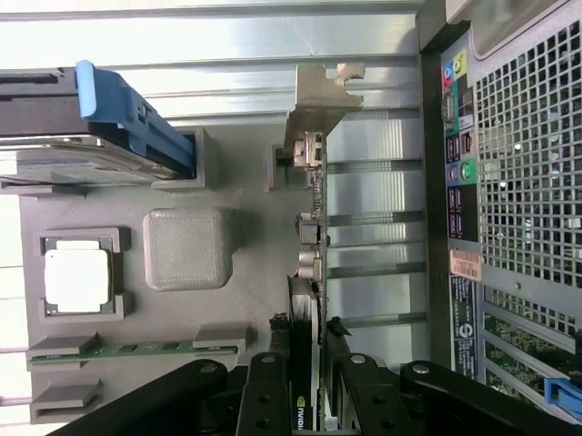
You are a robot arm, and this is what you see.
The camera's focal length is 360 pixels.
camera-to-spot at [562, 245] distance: 15.7 cm
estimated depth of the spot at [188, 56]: 26.5 cm
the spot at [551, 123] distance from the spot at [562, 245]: 5.5 cm
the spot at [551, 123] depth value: 16.0 cm
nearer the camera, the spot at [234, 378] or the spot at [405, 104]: the spot at [234, 378]
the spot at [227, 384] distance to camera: 10.0 cm
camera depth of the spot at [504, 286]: 19.9 cm
